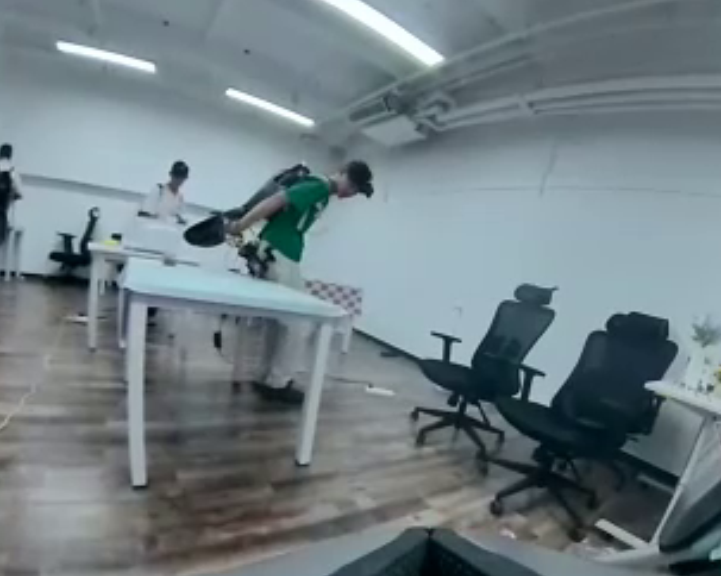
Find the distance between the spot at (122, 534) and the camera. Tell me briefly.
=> Approximately 0.9 m.
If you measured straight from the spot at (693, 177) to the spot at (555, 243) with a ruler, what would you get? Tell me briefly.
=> Straight line: 1.2 m.
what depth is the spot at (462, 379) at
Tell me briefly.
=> That's 2.0 m.
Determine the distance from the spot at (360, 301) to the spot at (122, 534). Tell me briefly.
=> They're about 3.2 m apart.
